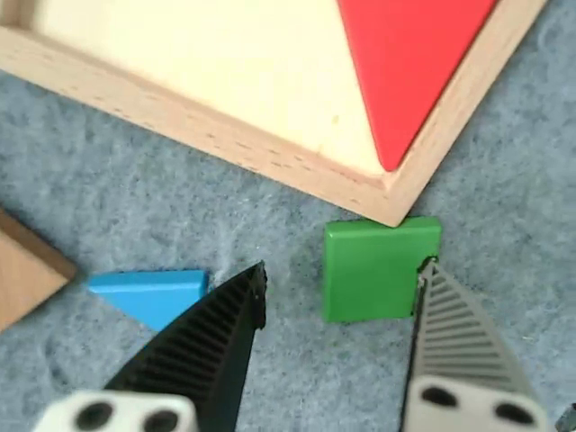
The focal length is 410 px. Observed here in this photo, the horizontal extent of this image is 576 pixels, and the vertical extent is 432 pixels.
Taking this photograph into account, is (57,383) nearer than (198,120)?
No

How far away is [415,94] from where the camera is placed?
0.103 metres

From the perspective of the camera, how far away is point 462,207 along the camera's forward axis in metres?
0.131

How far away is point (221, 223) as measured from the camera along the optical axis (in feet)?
0.414

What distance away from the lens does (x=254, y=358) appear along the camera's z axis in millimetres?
154

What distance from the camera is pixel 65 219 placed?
122 mm

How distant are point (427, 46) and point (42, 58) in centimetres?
9.0

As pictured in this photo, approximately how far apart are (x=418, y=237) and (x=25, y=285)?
0.118m

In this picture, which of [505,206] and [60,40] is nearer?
[60,40]

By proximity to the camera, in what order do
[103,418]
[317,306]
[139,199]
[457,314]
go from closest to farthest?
[103,418]
[457,314]
[139,199]
[317,306]

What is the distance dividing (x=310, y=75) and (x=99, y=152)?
0.062 meters

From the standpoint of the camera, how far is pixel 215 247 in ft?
0.427

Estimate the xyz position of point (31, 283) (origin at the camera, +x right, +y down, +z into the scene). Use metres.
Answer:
(-0.076, 0.020, 0.120)

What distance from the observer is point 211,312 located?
4.10 inches

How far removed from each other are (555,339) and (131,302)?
159mm

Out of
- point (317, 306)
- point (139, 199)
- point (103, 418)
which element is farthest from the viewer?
point (317, 306)

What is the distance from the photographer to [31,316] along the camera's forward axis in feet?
0.450

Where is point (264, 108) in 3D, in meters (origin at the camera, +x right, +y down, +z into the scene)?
(-0.006, -0.029, 0.109)

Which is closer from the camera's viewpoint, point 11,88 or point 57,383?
point 11,88

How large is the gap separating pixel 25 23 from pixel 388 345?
0.491ft

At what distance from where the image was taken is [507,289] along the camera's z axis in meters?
0.147

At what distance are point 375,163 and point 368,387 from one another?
97 mm

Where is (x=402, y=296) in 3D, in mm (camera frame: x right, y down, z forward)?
(37, 26, 132)
